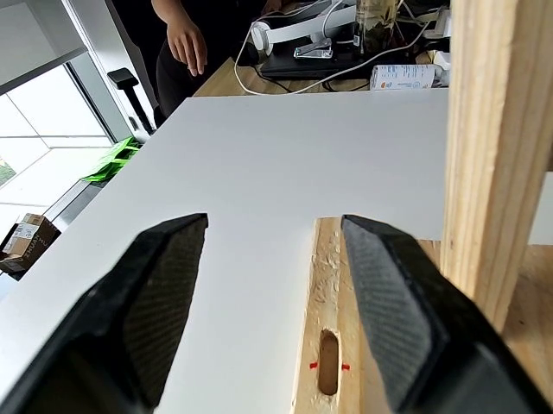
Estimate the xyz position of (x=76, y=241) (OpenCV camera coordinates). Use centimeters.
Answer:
(-21.8, 3.1, 28.8)

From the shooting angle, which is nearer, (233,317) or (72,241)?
(233,317)

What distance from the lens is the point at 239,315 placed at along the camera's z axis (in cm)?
20.4

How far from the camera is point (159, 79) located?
3.018ft

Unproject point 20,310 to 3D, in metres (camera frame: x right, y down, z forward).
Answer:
(-0.233, 0.088, 0.237)

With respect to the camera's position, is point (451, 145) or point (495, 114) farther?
point (451, 145)

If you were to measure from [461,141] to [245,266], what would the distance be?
183 millimetres

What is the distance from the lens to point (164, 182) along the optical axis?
13.61 inches

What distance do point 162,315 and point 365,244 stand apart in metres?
0.060

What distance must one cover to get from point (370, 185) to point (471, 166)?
0.193 m

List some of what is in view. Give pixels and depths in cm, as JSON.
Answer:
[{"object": "oval mortise", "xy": [329, 373], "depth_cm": 14.9}]

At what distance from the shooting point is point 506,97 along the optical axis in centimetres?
7.3

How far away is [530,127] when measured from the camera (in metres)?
0.076

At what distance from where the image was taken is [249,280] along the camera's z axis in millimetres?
224

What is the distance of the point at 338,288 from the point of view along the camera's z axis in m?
0.177

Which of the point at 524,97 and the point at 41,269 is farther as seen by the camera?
the point at 41,269

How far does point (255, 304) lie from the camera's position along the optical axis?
0.685ft
